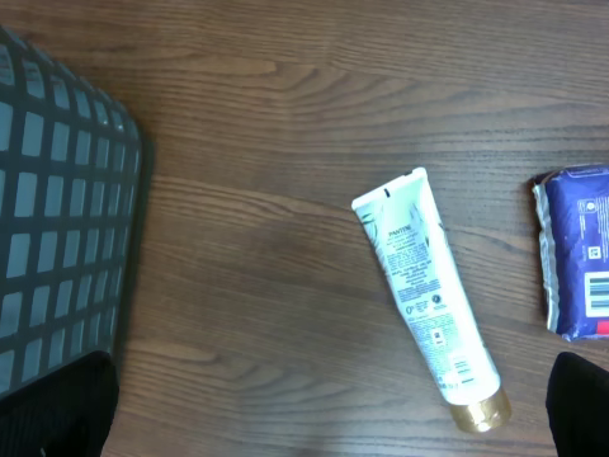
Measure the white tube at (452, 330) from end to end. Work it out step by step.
Actual span ≈ 21.2 cm
Endpoints: (387, 185), (496, 425)
Span in the image = √((496 − 387)² + (425 − 185)²) = 264 px
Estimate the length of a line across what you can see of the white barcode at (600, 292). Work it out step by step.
Actual span ≈ 3.3 cm
Endpoints: (600, 272), (600, 316)
Span in the image = 316 − 272 = 44 px
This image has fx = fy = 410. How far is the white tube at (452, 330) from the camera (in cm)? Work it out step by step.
Depth = focal length × actual span ÷ span in the image = 410 × 21.2 ÷ 264 = 32.9 cm
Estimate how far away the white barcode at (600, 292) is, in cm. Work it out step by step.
Depth = focal length × actual span ÷ span in the image = 410 × 3.3 ÷ 44 = 30.8 cm
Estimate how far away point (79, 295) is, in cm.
30.6
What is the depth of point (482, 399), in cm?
32.4
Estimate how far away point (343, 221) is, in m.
0.381
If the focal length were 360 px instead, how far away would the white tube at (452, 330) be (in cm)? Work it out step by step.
Depth = focal length × actual span ÷ span in the image = 360 × 21.2 ÷ 264 = 28.9 cm
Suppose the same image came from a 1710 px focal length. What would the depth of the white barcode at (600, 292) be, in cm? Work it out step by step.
Depth = focal length × actual span ÷ span in the image = 1710 × 3.3 ÷ 44 = 128.2 cm
